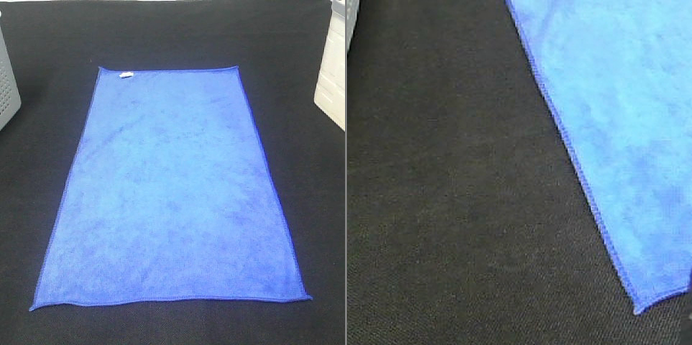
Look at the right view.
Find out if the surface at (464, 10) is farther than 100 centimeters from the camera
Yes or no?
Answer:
no
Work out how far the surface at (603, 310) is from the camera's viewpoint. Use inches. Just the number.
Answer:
15.4
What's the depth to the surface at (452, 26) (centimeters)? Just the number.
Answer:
57.3
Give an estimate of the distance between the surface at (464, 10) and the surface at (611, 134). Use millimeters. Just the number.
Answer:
210
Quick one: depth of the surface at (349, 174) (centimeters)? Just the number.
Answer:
45.7
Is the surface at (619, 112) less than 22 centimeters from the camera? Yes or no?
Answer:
no
